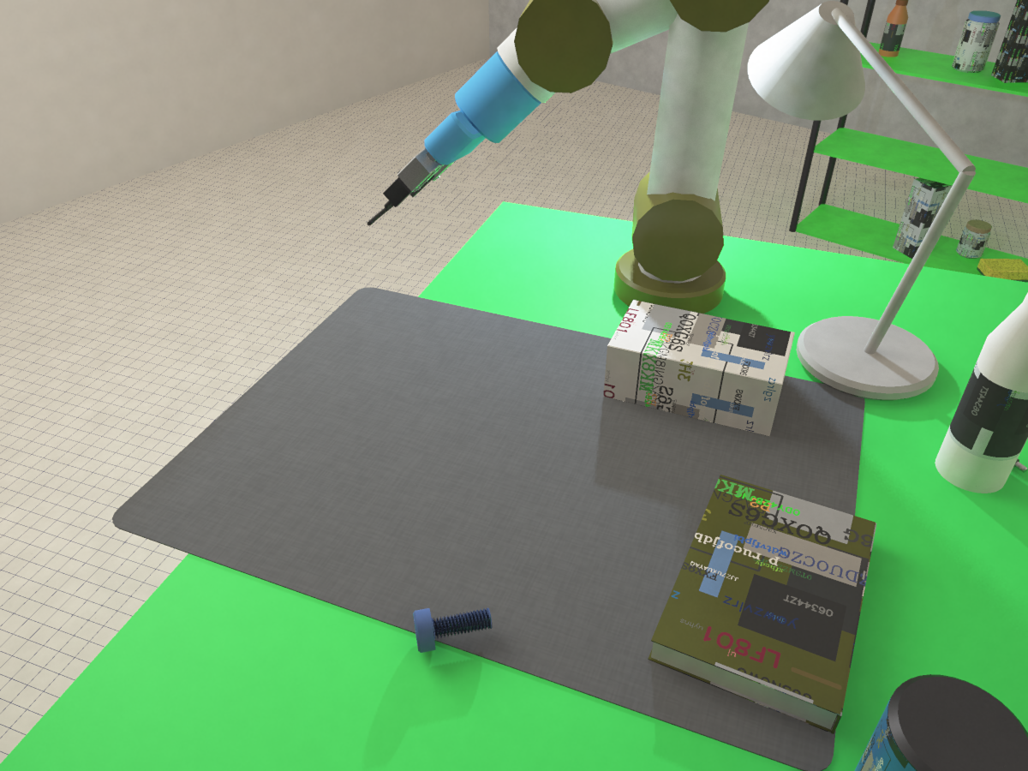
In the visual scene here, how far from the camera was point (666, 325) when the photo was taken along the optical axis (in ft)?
2.75

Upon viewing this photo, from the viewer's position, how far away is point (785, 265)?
1.08 meters

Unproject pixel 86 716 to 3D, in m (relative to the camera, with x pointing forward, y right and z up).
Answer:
(0.561, -0.296, -0.230)

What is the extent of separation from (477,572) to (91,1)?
8.776ft

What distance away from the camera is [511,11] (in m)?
3.91

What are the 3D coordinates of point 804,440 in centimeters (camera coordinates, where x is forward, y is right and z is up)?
(79.1, 28.5, -5.4)

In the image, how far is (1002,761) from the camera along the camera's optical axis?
42.2cm

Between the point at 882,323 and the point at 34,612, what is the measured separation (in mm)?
1400

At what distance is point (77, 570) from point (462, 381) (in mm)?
1001

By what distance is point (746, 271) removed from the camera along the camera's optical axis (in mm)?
1065

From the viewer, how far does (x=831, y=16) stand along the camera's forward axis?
0.90 metres

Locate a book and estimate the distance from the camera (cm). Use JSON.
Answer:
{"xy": [769, 601], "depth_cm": 60.9}

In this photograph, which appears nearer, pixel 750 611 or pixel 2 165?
pixel 750 611

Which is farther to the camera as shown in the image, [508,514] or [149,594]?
[149,594]

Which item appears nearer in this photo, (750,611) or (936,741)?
(936,741)

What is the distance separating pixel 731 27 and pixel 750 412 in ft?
1.22

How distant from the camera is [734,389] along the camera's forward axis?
78.0 cm

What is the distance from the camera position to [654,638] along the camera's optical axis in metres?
0.58
